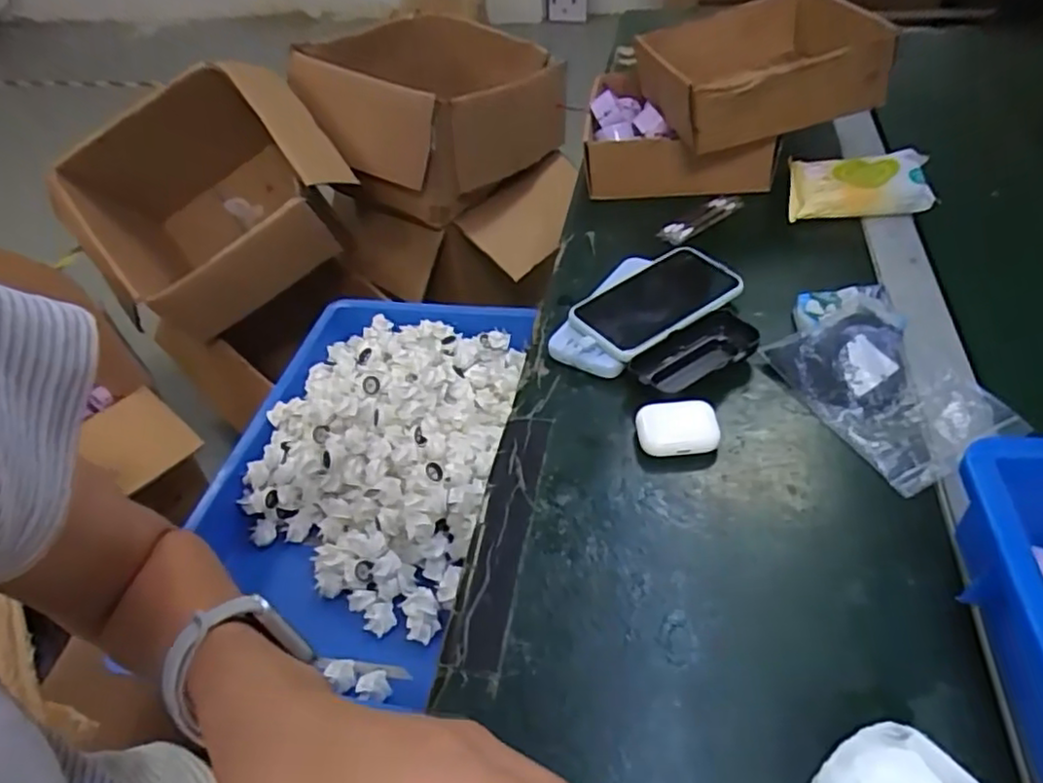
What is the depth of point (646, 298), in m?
0.577
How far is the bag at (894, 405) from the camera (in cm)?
50.2
